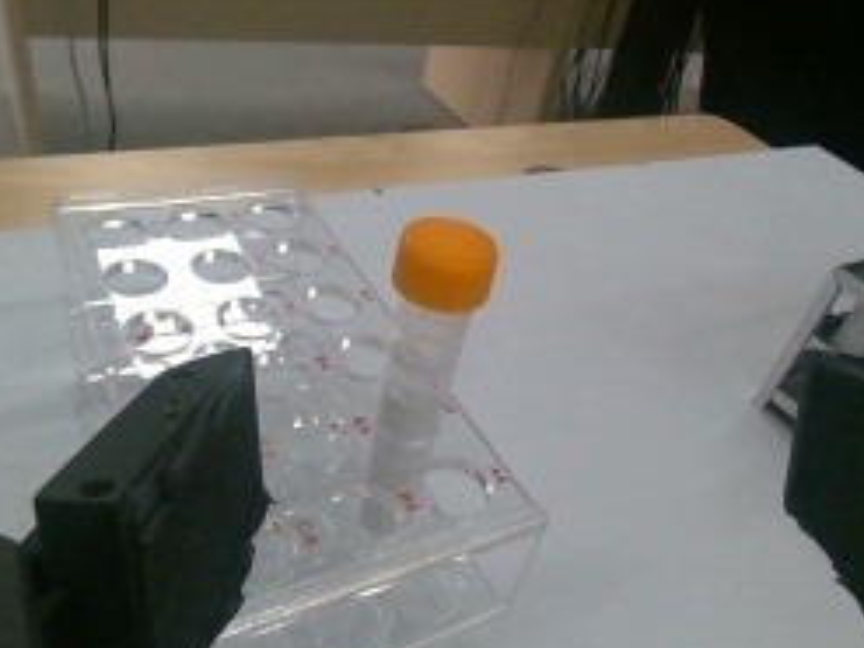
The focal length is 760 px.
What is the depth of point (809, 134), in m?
1.291
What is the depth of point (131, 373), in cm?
18.5
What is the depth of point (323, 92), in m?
2.181
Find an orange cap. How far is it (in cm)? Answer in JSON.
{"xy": [445, 253], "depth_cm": 15.4}
